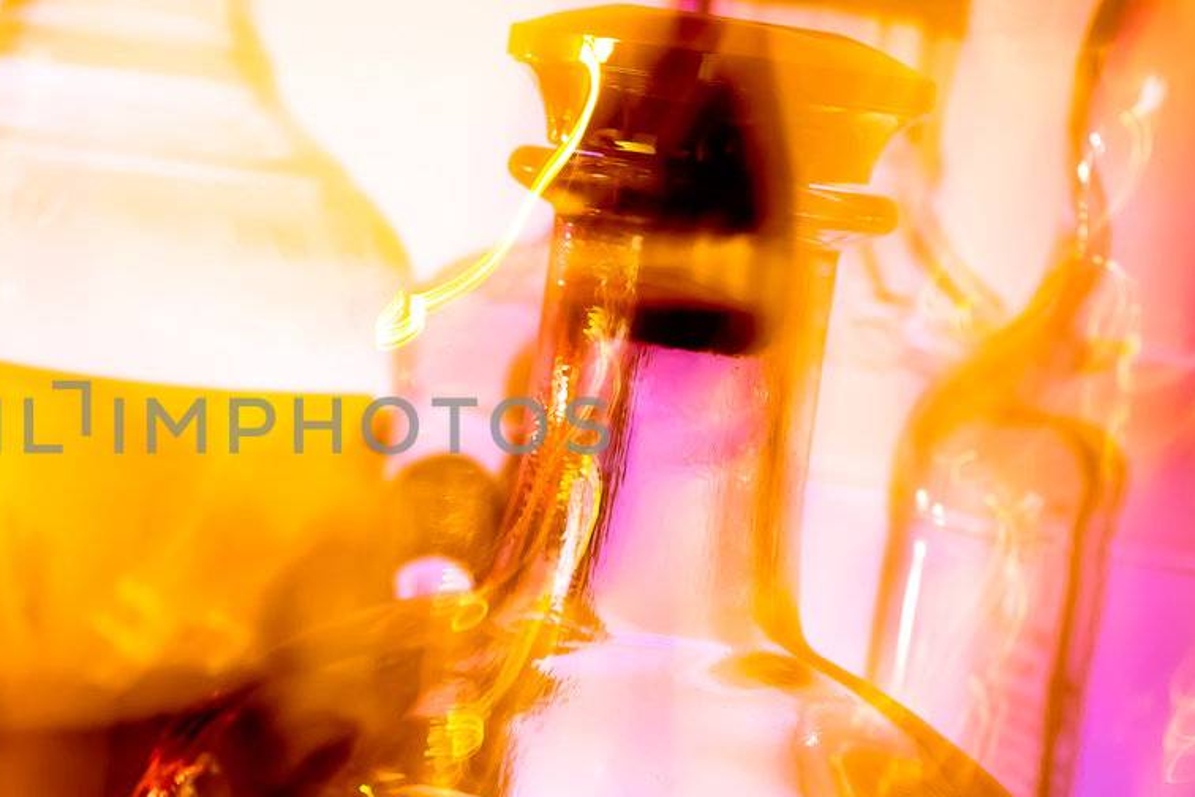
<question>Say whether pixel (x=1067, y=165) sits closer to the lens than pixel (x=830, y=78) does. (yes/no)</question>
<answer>No.</answer>
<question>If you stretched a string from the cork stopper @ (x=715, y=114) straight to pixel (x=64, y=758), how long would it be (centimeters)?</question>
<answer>Roughly 14.4 centimetres.</answer>
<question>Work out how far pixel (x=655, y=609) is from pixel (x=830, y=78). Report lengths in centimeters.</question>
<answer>Roughly 7.5 centimetres.</answer>
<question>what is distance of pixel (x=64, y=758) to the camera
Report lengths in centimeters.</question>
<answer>Roughly 51.1 centimetres.</answer>
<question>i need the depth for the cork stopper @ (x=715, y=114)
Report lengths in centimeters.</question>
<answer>Roughly 42.7 centimetres.</answer>
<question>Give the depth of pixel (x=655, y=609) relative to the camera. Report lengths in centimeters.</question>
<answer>Roughly 45.9 centimetres.</answer>
